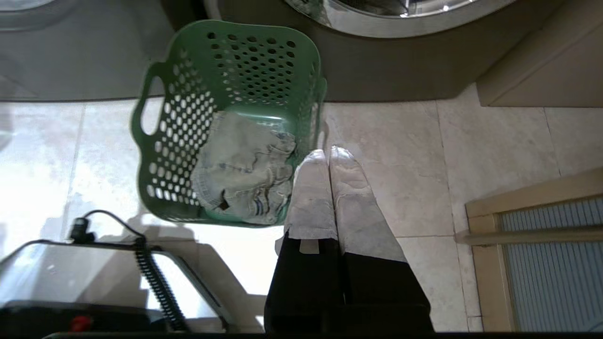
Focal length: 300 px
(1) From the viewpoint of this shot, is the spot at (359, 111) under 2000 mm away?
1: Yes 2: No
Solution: 1: Yes
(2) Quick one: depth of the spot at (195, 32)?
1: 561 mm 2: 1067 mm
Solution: 1: 561 mm
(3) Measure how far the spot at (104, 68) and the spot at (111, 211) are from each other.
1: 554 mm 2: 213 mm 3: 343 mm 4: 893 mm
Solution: 3: 343 mm
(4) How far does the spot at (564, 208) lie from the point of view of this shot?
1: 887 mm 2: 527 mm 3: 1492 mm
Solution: 2: 527 mm
